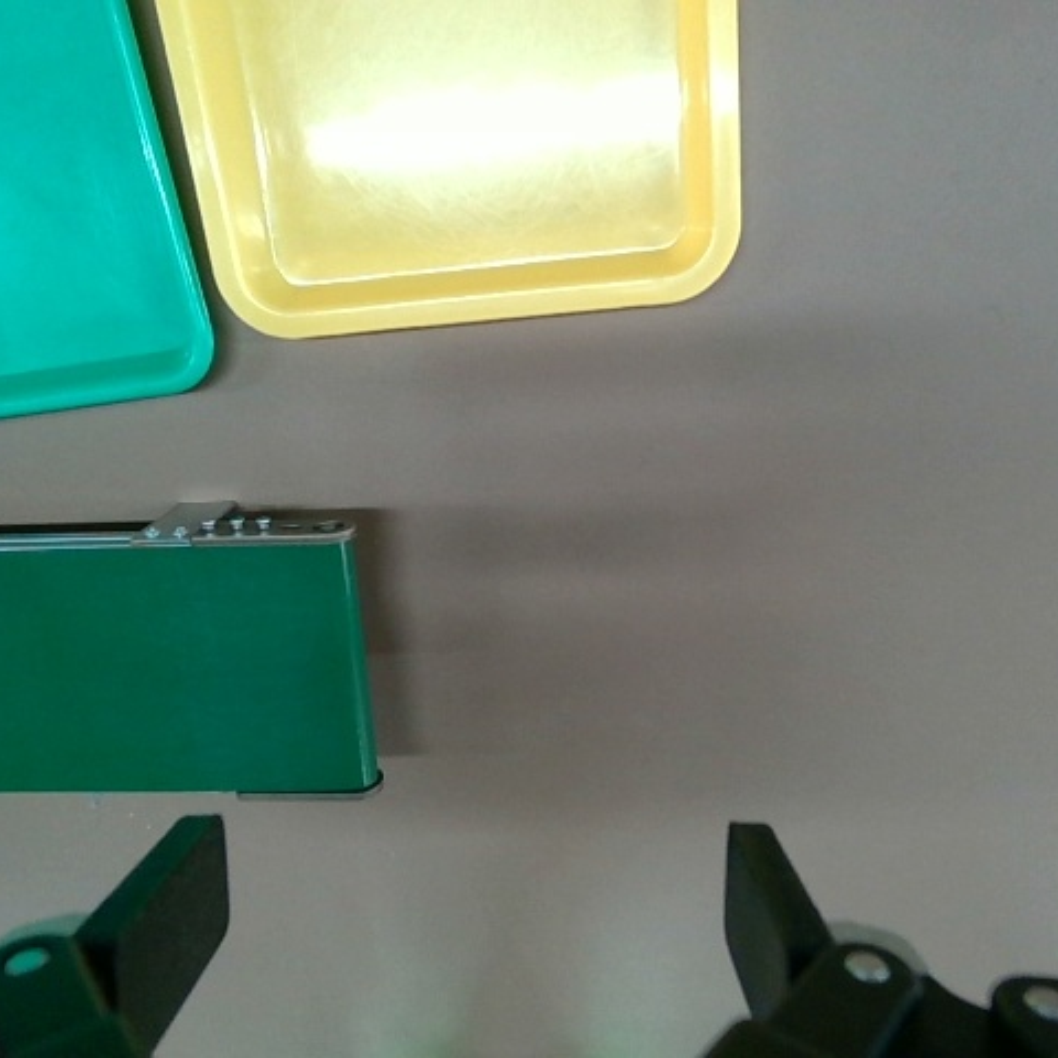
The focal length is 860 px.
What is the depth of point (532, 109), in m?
0.426
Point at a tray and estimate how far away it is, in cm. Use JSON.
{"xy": [415, 164], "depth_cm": 43.6}
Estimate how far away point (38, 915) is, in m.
0.616
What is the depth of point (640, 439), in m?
0.483
